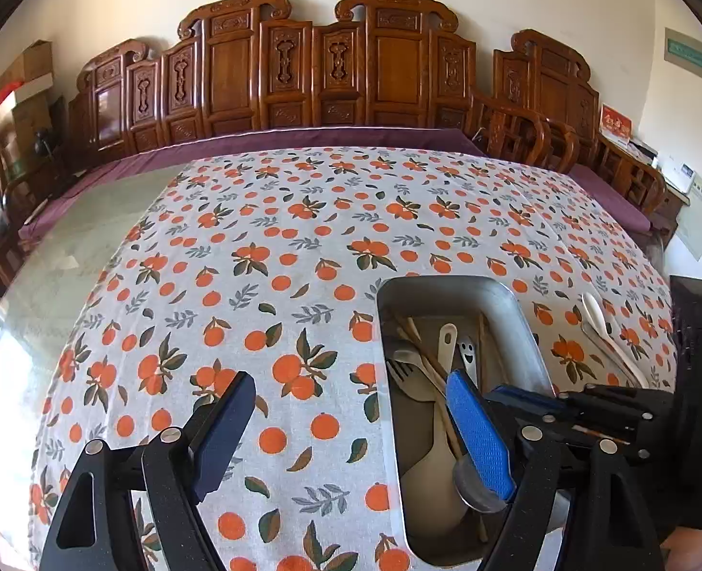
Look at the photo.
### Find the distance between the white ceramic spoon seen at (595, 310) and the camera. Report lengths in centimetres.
26.8 cm

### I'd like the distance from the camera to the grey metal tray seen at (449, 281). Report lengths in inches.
9.5 in

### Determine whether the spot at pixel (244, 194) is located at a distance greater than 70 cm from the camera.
no

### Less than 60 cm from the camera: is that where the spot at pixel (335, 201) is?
yes

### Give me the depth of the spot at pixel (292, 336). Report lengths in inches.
10.1 in

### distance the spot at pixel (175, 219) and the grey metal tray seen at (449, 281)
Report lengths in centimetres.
40.0 cm

